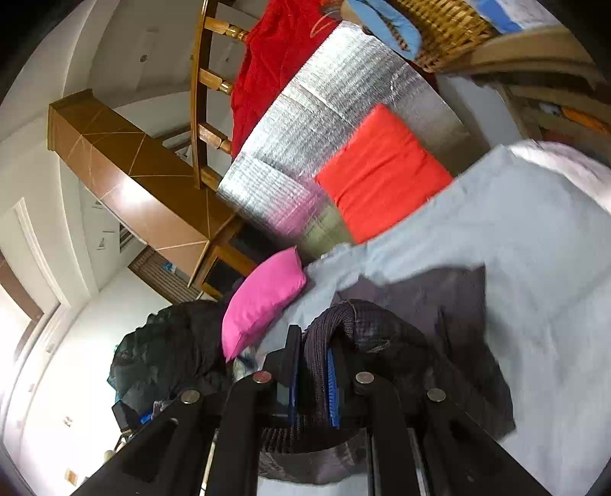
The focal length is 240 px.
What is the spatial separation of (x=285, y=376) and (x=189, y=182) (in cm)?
126.9

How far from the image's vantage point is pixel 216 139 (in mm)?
911

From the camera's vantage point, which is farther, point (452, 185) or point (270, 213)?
point (270, 213)

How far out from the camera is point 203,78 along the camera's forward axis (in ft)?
2.31

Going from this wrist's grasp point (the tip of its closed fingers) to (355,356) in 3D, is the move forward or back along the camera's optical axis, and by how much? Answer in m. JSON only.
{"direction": "back", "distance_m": 0.038}

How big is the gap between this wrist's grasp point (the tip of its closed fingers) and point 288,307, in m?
0.61

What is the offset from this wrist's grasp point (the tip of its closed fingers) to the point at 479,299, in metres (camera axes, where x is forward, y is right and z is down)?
(0.120, 0.222, 0.002)

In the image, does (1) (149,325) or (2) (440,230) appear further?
(1) (149,325)

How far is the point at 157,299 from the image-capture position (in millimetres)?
3795

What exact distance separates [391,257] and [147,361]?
905 mm

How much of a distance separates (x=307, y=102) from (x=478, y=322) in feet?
2.67

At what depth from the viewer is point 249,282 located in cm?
79.7

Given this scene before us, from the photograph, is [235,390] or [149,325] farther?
[149,325]

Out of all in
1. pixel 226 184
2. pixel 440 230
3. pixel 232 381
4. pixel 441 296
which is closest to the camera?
pixel 441 296

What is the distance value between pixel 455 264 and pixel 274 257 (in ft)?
2.11

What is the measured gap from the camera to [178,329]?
0.85 m

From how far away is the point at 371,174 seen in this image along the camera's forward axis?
0.69m

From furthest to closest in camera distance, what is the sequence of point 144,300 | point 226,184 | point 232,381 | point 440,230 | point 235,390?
1. point 144,300
2. point 226,184
3. point 232,381
4. point 440,230
5. point 235,390

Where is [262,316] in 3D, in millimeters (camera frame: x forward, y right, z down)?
(695, -140, 141)

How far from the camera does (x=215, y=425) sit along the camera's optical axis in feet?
0.21

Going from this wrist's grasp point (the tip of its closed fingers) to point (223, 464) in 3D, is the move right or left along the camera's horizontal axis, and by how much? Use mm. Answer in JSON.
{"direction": "left", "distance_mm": 22}

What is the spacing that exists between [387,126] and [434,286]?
0.56 m

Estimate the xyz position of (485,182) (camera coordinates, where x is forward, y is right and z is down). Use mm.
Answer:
(377, 379, -189)

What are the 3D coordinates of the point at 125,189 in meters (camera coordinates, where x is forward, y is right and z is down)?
(0.902, -0.950, -0.421)

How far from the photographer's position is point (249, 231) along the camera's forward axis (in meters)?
1.13

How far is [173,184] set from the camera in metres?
1.00

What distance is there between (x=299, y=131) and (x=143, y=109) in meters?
2.55
